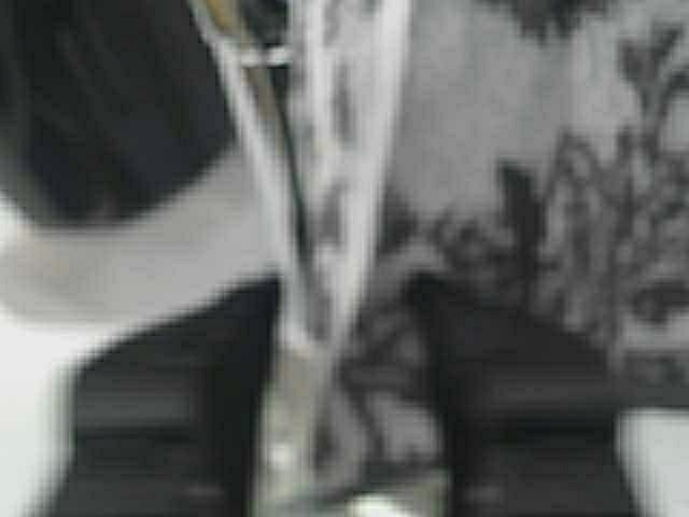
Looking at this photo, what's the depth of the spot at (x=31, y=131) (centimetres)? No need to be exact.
29 centimetres from the camera.
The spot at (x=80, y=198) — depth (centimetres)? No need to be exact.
Roughly 31 centimetres from the viewpoint.
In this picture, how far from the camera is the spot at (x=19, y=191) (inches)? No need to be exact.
Its depth is about 12 inches.
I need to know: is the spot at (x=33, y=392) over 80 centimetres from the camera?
Nope.
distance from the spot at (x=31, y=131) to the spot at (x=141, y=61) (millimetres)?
Around 60 millimetres, point to point.
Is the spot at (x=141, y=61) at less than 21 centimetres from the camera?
Nope.
